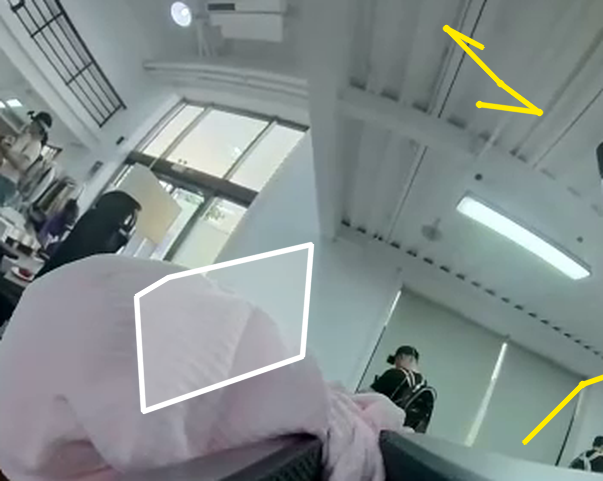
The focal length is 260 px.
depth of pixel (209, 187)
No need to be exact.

15 feet.

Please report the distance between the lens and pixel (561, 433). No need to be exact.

6 feet.

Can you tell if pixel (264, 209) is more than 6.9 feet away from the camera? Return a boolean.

True

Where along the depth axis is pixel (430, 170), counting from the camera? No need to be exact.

7 feet.

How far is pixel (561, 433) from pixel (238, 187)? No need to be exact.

22 feet.

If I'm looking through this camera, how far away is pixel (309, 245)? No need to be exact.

12 feet.

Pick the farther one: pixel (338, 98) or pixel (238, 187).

Pixel (238, 187).

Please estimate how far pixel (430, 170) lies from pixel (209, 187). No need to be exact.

12 feet.

